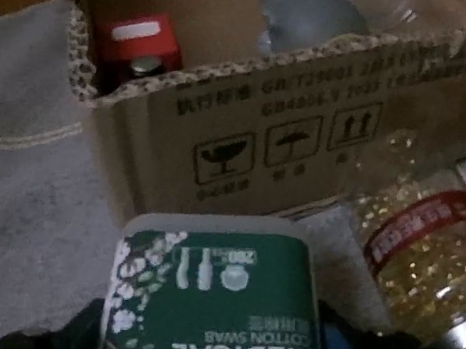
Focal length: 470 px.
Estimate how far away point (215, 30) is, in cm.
26.0
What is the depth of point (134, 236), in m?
0.132
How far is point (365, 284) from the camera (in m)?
0.170
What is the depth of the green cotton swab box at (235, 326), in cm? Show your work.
Actual span ≈ 5.6 cm
Edges: (100, 326), (319, 326)
Apparent span = 319 − 100 = 219 px
Distance from the camera = focal length × actual span / apparent span = 470 × 5.6 / 219 = 12.0 cm
